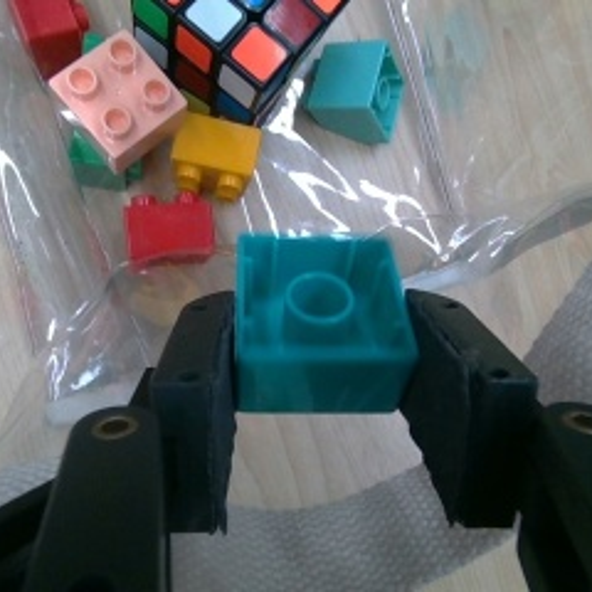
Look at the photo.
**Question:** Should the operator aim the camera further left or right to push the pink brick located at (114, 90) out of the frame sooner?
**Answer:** right

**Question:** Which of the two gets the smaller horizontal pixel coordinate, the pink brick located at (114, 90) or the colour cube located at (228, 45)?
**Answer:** the pink brick

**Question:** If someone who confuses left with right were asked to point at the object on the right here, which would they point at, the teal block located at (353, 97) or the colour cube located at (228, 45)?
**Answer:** the colour cube

